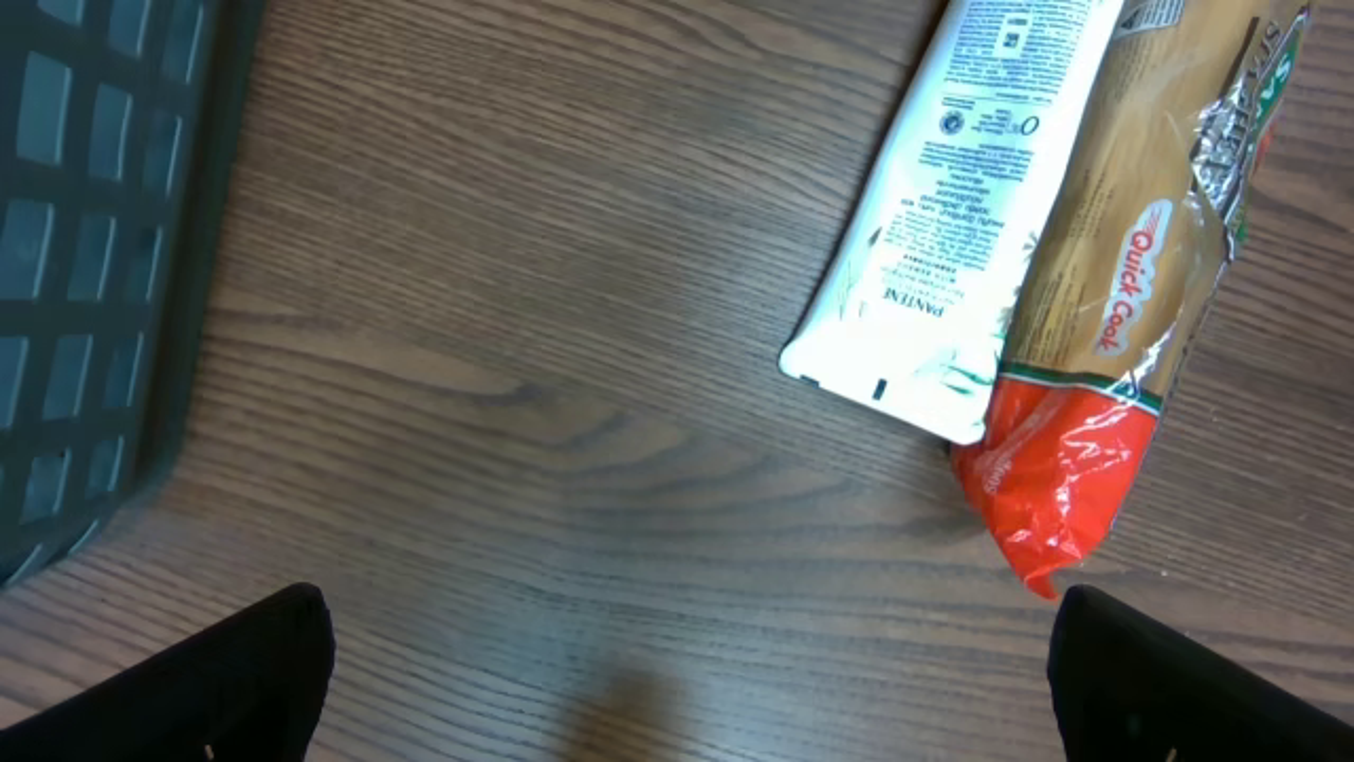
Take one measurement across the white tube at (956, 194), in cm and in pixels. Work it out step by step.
Real span ≈ 6.0 cm
Endpoints: (874, 167), (1043, 223)
Apparent span = √((1043 - 874)² + (223 - 167)²) = 178 px
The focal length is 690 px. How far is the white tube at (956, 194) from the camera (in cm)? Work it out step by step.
Depth = focal length · real span / apparent span = 690 · 6.0 / 178 = 23.3 cm
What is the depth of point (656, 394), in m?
0.271
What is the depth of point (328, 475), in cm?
27.7
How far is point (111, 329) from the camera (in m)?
0.222
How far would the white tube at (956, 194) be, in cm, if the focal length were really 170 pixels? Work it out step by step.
Depth = focal length · real span / apparent span = 170 · 6.0 / 178 = 5.7 cm
